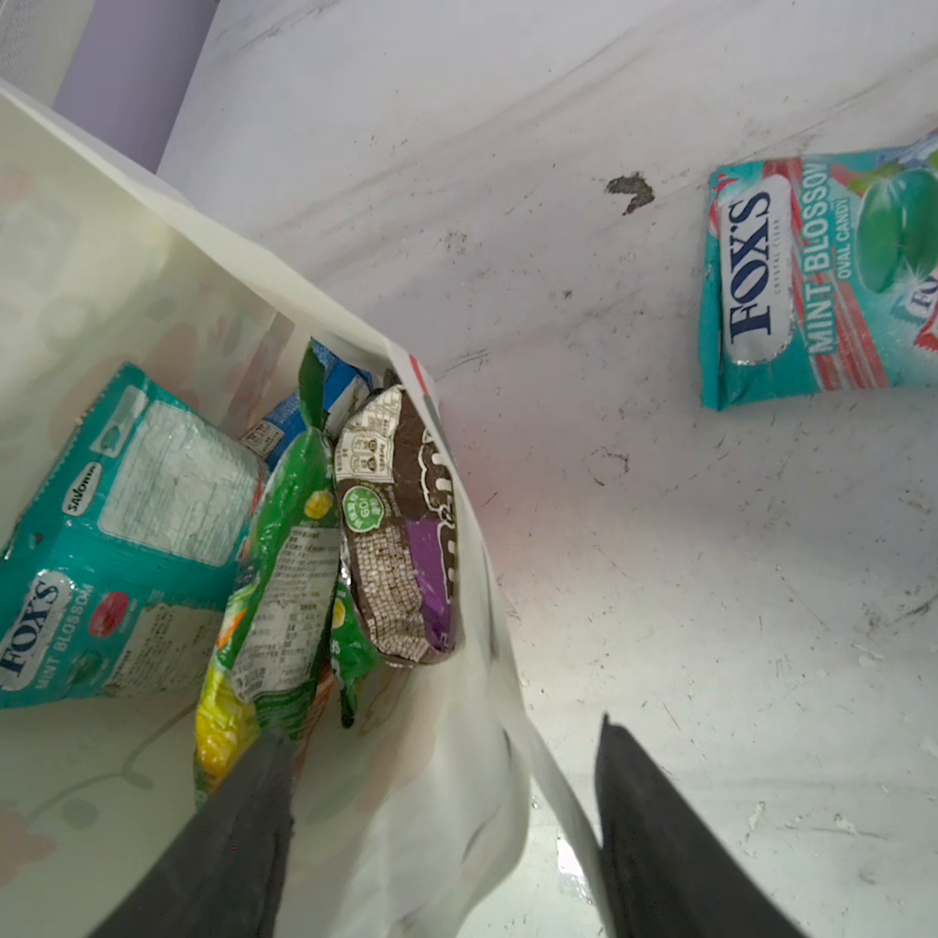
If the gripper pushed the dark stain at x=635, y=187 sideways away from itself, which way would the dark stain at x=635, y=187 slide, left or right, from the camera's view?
right
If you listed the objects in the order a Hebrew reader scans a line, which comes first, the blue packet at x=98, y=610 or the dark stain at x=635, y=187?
the dark stain
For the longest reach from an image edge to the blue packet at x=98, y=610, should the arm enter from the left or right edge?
right
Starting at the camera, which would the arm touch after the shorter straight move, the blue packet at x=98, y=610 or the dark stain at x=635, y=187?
the blue packet
